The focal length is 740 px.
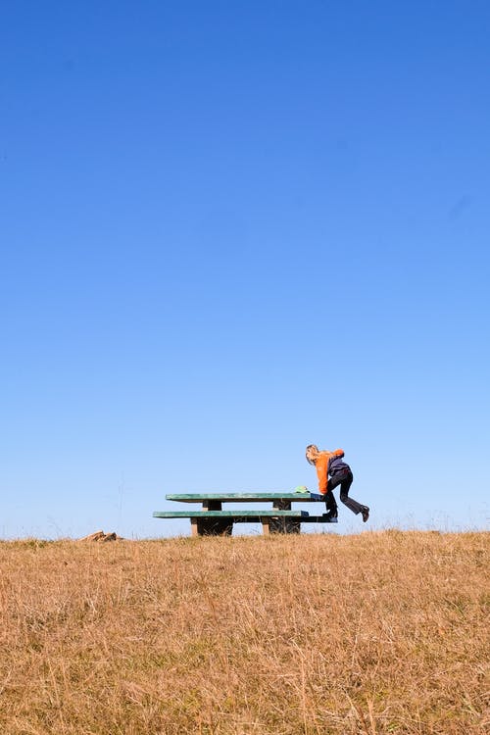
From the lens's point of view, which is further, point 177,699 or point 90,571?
point 90,571

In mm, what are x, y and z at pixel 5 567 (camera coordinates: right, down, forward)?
(-3487, 2917, 10781)

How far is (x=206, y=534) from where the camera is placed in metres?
14.8

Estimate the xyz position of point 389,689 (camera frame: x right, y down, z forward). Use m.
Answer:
(1.00, 2.23, 5.12)

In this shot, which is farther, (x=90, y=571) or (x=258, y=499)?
(x=258, y=499)

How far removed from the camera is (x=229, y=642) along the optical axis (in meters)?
6.38

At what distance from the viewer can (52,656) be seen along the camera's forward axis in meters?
6.53

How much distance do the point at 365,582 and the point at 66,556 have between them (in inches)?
212

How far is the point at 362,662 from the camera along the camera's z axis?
18.2 ft

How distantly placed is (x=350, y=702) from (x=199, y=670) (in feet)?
4.51

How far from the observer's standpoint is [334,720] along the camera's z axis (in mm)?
4672

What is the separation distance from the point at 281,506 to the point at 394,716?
10.4 metres

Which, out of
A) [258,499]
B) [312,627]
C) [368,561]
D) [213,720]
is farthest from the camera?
[258,499]

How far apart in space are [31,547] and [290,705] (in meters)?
9.23

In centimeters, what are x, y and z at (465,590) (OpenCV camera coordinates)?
(229, 231, 768)

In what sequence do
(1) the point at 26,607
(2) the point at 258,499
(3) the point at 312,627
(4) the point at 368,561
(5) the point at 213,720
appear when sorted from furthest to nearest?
(2) the point at 258,499 > (4) the point at 368,561 > (1) the point at 26,607 > (3) the point at 312,627 > (5) the point at 213,720

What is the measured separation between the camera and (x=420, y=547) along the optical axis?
34.1 feet

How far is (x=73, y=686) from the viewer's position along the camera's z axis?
5.80 metres

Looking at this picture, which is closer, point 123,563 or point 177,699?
point 177,699

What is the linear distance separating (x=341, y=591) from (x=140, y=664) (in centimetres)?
259

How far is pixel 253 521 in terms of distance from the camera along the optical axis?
49.6 feet

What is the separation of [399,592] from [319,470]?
7201mm

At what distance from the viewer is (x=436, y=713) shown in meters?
4.73
